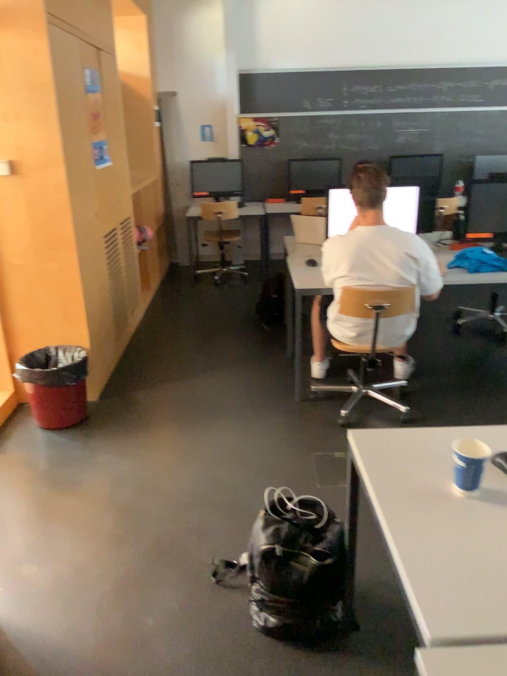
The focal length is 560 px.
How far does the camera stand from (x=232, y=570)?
202cm

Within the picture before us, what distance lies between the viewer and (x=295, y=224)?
13.3 ft

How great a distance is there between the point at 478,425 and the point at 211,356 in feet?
6.22

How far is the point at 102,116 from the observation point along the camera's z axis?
12.3 ft

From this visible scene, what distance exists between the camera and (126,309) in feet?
14.5

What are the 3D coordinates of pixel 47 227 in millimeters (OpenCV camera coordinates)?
(-1133, -572, 3111)

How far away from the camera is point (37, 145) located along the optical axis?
298cm

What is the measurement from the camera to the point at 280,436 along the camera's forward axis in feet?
9.77

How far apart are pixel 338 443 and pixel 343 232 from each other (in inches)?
43.4

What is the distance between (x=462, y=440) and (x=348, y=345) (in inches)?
63.0

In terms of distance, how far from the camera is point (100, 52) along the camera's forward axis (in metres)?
3.61

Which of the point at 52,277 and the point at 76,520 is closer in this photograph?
the point at 76,520

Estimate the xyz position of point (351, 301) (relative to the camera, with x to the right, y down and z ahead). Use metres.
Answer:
(0.50, -0.15, 2.85)

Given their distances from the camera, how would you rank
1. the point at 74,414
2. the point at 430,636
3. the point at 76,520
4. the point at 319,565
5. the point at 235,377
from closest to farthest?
the point at 430,636, the point at 319,565, the point at 76,520, the point at 74,414, the point at 235,377

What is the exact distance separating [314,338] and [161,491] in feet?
4.91

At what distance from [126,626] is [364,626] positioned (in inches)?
30.6

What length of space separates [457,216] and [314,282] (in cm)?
132

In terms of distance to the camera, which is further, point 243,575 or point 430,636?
point 243,575

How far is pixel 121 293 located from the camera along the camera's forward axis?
4.24m

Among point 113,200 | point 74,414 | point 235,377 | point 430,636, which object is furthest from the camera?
point 113,200

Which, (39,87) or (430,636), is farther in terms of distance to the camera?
(39,87)

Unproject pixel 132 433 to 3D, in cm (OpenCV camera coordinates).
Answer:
(-65, 55, 304)

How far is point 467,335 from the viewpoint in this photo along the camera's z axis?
412 centimetres
